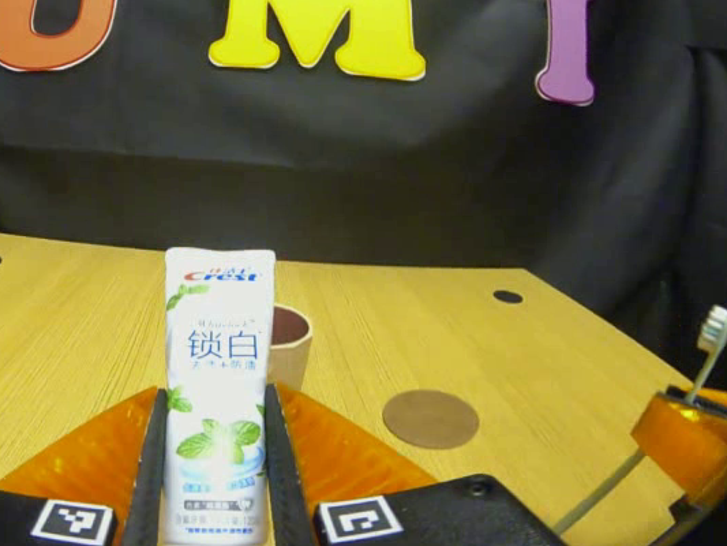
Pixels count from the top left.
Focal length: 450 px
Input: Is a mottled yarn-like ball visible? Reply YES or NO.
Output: NO
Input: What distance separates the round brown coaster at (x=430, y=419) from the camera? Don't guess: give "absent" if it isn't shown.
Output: 36.2 centimetres
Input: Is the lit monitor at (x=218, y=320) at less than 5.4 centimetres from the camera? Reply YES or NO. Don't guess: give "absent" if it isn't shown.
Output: absent
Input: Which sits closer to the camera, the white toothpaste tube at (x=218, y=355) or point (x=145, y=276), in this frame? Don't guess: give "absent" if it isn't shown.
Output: the white toothpaste tube at (x=218, y=355)
